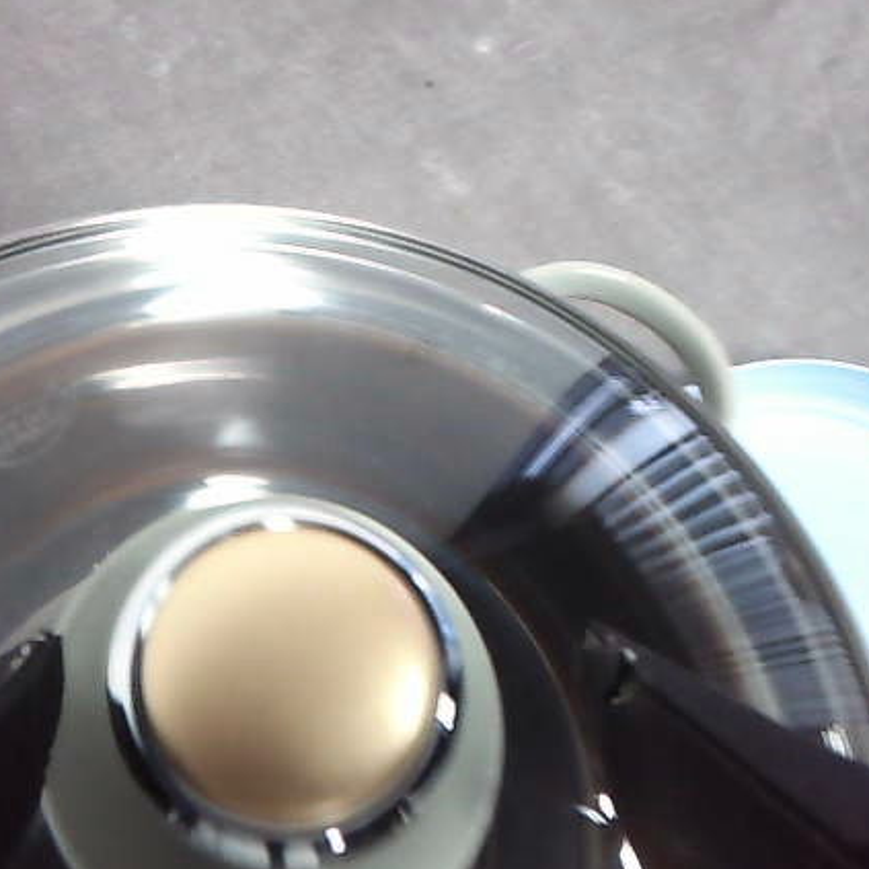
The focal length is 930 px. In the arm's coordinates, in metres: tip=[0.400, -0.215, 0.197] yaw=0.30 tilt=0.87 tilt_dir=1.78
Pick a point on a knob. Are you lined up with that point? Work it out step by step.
Knob: at (276, 726)
Spot straight below the gripper: (320, 658)
Error right in the image ~ -0.007 m
Error up in the image ~ -0.012 m
Image right, in the arm's axes = (cos(yaw), sin(yaw)) = (cos(0.30), sin(0.30)) = (0.955, 0.296)
Image up, in the arm's axes = (-sin(yaw), cos(yaw)) = (-0.296, 0.955)
Move = error right * image right + error up * image up = -0.007 * (0.955, 0.296) + (-0.012) * (-0.296, 0.955) = (-0.003, -0.014) m
Goal = tip + move = (0.400, -0.215) + (-0.003, -0.014) = (0.397, -0.229) m
Distance to move = sqrt((-0.003)**2 + (-0.014)**2) = 0.014 m
Lined up (within 0.02 m)? 0.014 < 0.02, so yes
